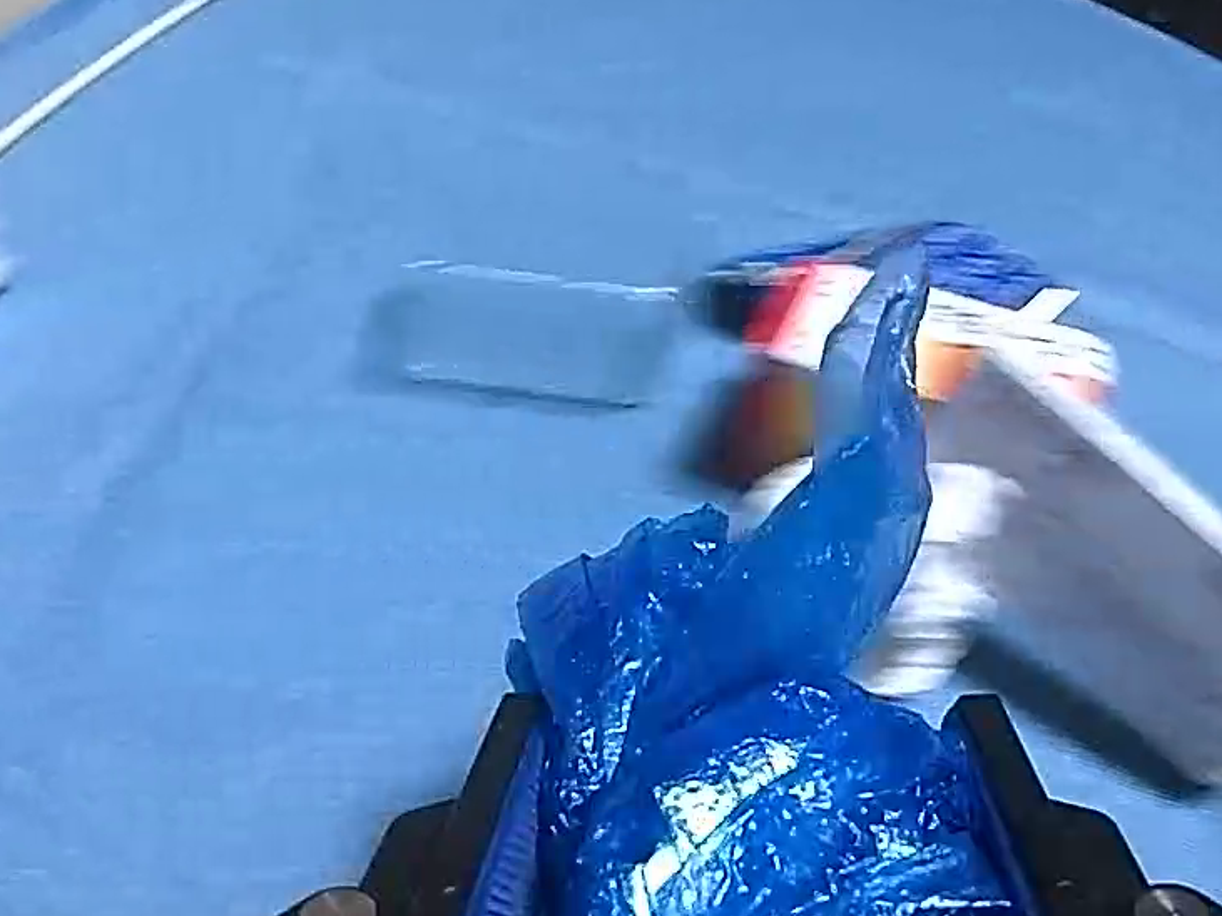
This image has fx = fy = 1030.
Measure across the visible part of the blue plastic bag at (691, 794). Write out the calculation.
Actual size ≈ 4.2 cm
Edges: (542, 800), (968, 785)
Size in the image = √((968 − 542)² + (800 − 785)²) = 426 px
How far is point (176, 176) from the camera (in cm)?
35.5
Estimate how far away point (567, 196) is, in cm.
36.6
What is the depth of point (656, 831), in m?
0.088
